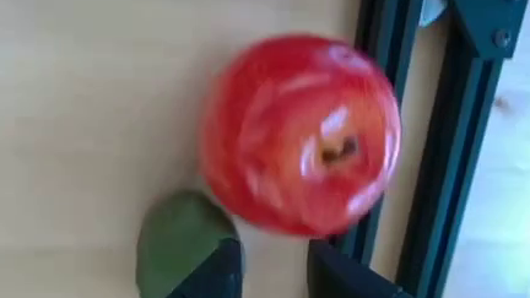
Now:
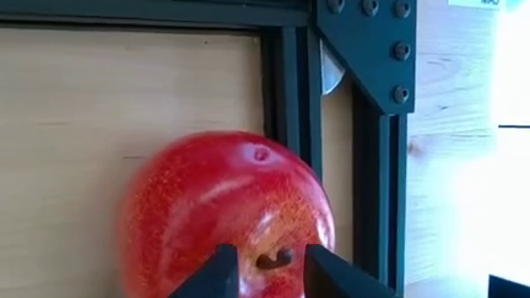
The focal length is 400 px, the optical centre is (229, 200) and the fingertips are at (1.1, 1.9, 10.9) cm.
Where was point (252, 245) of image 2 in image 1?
[321, 135]
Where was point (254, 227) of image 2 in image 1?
[326, 120]
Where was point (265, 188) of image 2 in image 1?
[343, 86]
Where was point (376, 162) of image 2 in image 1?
[459, 105]
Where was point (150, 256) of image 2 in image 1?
[229, 139]
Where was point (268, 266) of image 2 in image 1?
[333, 157]
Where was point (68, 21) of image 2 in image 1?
out of view
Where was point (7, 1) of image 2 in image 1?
out of view
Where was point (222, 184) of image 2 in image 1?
[303, 78]
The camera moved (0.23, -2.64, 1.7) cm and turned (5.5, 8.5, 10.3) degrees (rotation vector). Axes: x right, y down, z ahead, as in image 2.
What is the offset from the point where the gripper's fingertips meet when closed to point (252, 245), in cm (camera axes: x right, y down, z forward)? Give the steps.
Same point in image 1: (321, 135)
Lens distortion: small
Without the rotation = (321, 135) rotated by (-5.5, -8.5, -10.3) degrees = (250, 165)
Shift in y = 165 − 245 = -80 px
Pixels from centre = 165 − 200 = -35 px
Depth = (focal length × move down − pixels from centre × move ahead) ÷ shift = (400 × (-2.64) − (-35) × 1.7) ÷ (-80) = (-1056 − (-59.5)) ÷ (-80) = -996.5 ÷ (-80) = 12.5 cm
Right of the camera = (x − centre x) × depth ÷ focal length = (252 − 229) × 12.5 ÷ 400 = 0.7 cm
Down from the camera = (y − centre y) × depth ÷ focal length = (245 − 200) × 12.5 ÷ 400 = 1.4 cm
Offset = (right, down, depth) − fingertips = (0.7, 1.4, 12.5) − (1.1, 1.9, 10.9) = (-0.4, -0.5, 1.6) cm
If I closed now, would that point be between the fingertips? no
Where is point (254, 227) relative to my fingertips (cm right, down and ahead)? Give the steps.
Same point in image 1: (326, 120)
Lens distortion: small
Without the rotation = (326, 120) rotated by (-5.5, -8.5, -10.3) degrees = (252, 150)
Shift in y = 150 − 227 = -77 px
Pixels from centre = 150 − 200 = -50 px
Depth = (focal length × move down − pixels from centre × move ahead) ÷ shift = (400 × (-2.64) − (-50) × 1.7) ÷ (-77) = (-1056 − (-85)) ÷ (-77) = -971 ÷ (-77) = 12.6 cm
Right of the camera = (x − centre x) × depth ÷ focal length = (254 − 229) × 12.6 ÷ 400 = 0.8 cm
Down from the camera = (y − centre y) × depth ÷ focal length = (227 − 200) × 12.6 ÷ 400 = 0.9 cm
Offset = (right, down, depth) − fingertips = (0.8, 0.9, 12.6) − (1.1, 1.9, 10.9) = (-0.3, -1.0, 1.7) cm
If I closed now, would that point be between the fingertips? no
